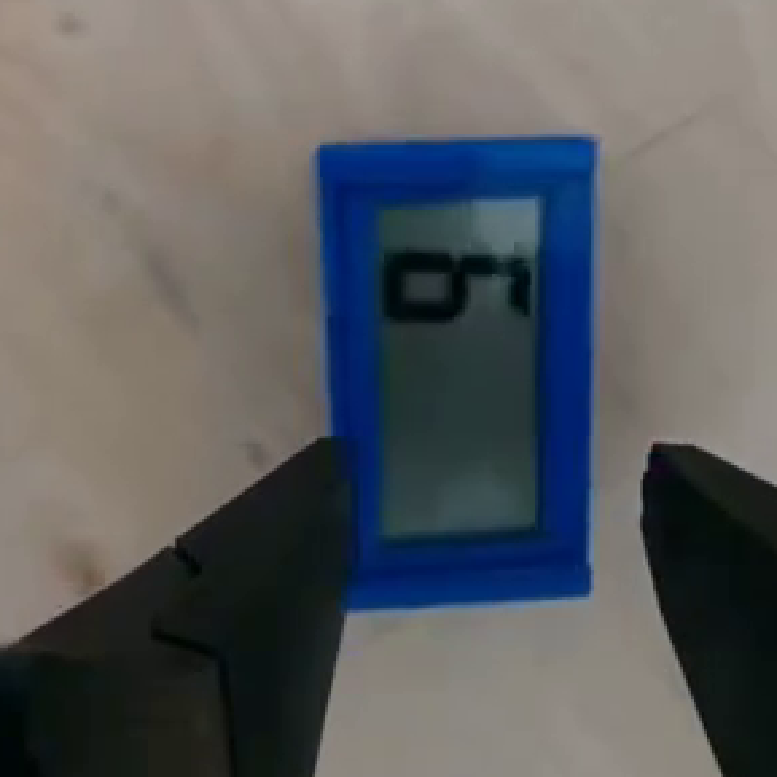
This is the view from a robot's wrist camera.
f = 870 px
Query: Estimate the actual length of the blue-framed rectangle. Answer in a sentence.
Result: That's around 64 mm.
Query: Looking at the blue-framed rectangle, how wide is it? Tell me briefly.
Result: Maybe 36 mm.
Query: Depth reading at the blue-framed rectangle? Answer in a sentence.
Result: It's about 125 mm away.
